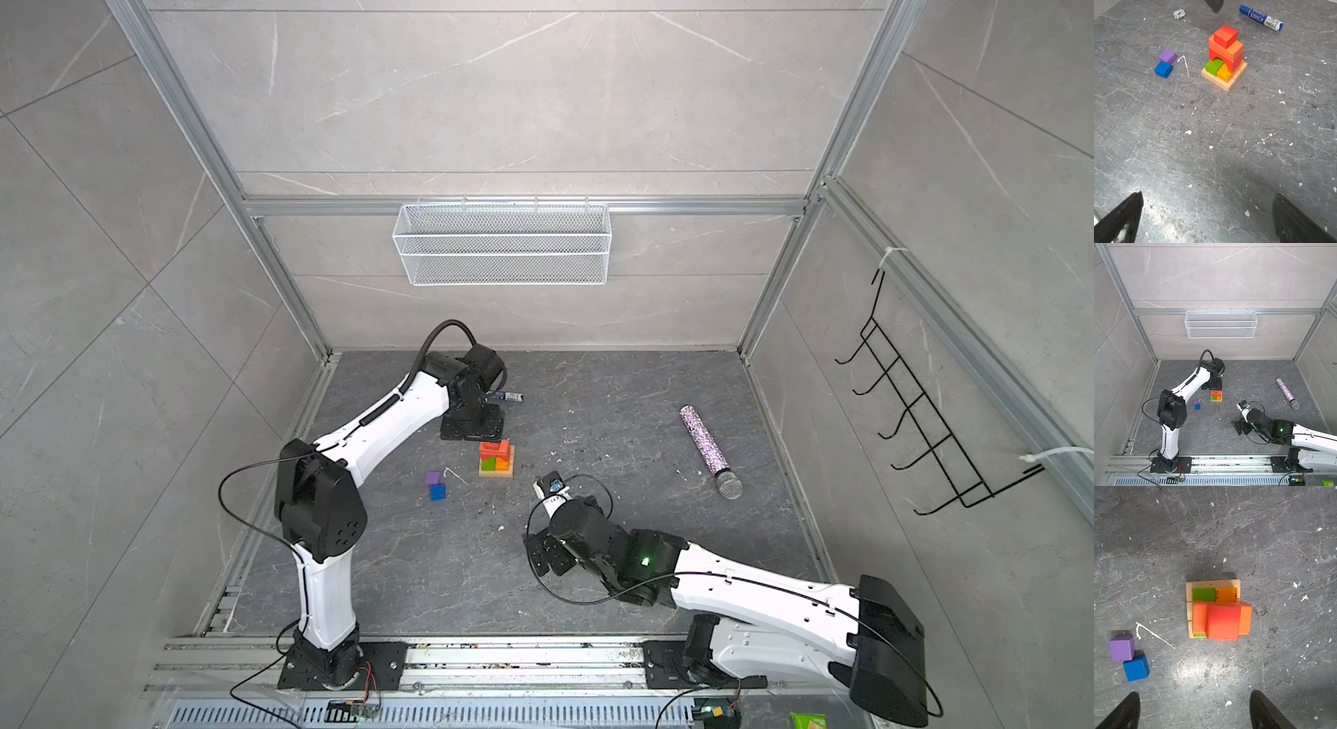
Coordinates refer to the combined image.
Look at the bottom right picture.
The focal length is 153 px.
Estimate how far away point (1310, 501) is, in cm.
20.6
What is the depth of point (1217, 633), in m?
0.14
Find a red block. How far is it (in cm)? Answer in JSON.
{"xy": [1223, 621], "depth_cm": 13.9}
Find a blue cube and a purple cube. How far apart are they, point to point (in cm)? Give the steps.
Blue cube: at (1136, 668), depth ≈ 22.6 cm
Purple cube: at (1121, 648), depth ≈ 21.9 cm
Difference across the image ≈ 3.5 cm
Depth difference = 22.6 − 21.9 = 0.7 cm
Total distance = √(difference across the image² + depth difference²) = √(3.5² + 0.7²) = 3.6 cm
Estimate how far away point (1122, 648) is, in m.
0.22
